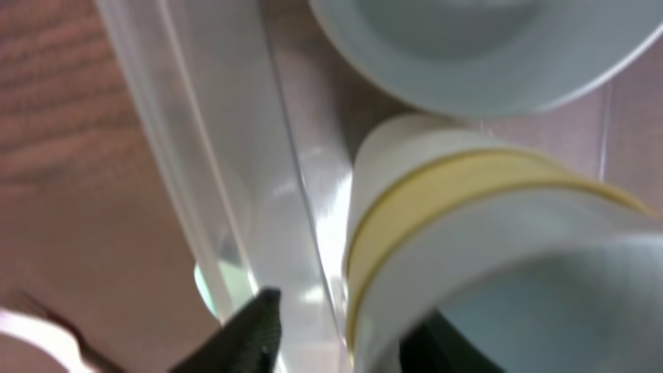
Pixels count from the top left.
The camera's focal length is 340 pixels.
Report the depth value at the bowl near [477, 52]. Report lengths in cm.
15.8
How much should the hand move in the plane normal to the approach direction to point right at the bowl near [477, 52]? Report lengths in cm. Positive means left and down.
-6.9, -6.0
